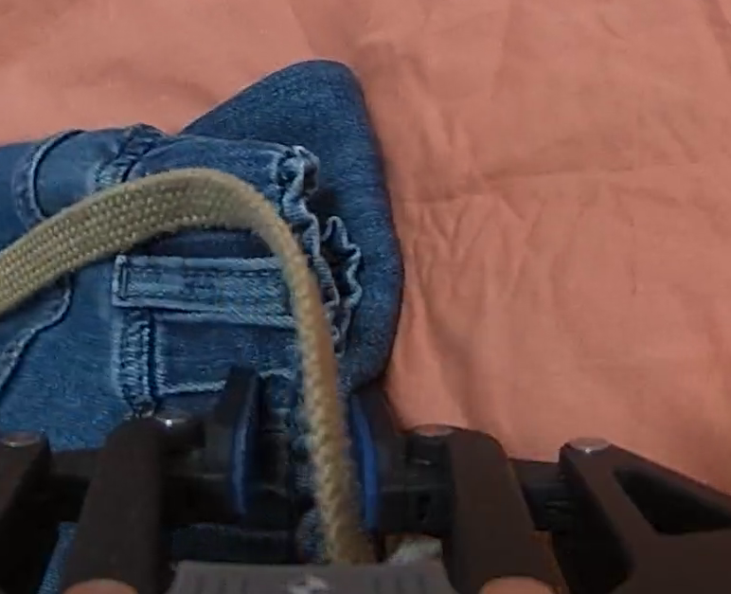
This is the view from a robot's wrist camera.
From the lens, point (141, 436) is about 9 cm away.
Straight-line distance, point (572, 51) to point (81, 92): 21 cm.
Of point (555, 202) and point (81, 92), the one nearer the lens is point (555, 202).
In camera coordinates, point (572, 51) has a depth of 15 cm.
